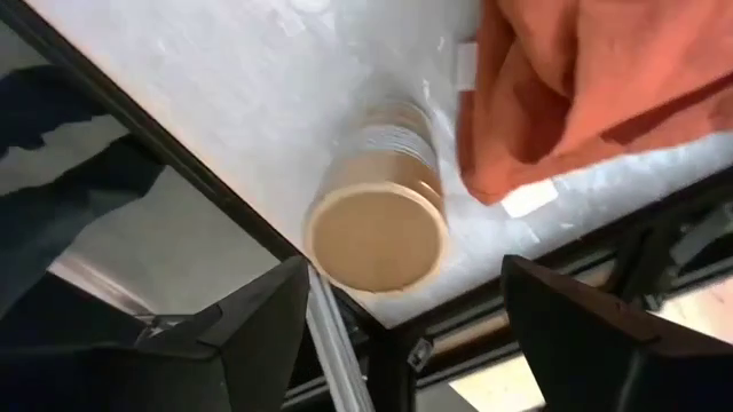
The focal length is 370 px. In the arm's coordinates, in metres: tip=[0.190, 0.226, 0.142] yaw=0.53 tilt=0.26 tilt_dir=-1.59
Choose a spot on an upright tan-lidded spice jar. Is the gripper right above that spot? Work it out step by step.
Upright tan-lidded spice jar: pixel (378, 234)
Going straight down, the gripper lands at: (414, 204)
Offset right in the picture: about -0.014 m
Offset up in the picture: about -0.015 m
Picture right, in the arm's axes = (cos(yaw), sin(yaw)) = (cos(0.53), sin(0.53)) = (0.863, 0.506)
Picture up, in the arm's axes = (-sin(yaw), cos(yaw)) = (-0.506, 0.863)
Move = offset right * picture right + offset up * picture up = -0.014 * (0.863, 0.506) + (-0.015) * (-0.506, 0.863) = (-0.004, -0.020) m
Target = tip + move = (0.190, 0.226) + (-0.004, -0.020) = (0.186, 0.206) m
Length of the move = sqrt((-0.004)^2 + (-0.020)^2) = 0.02040 m
Lined up (within 0.02 m)? 0.02040 >= 0.02, so no
